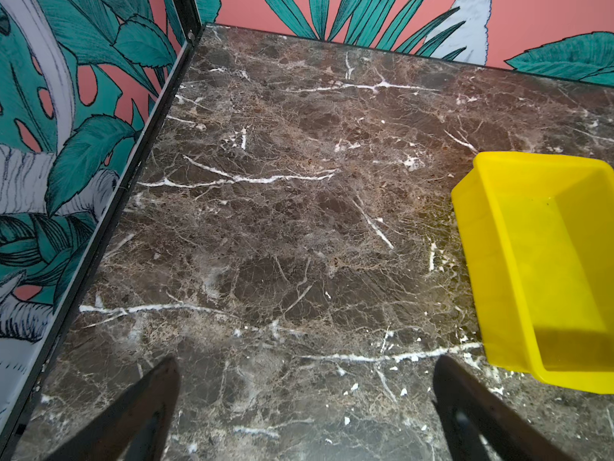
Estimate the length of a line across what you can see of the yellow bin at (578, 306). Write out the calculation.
True span: about 25.9 cm
Opposite edges: (566, 155), (566, 387)
Span in pixels = 387 - 155 = 232 px
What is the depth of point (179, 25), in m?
0.506
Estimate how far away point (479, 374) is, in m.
0.299
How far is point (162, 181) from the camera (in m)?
0.365
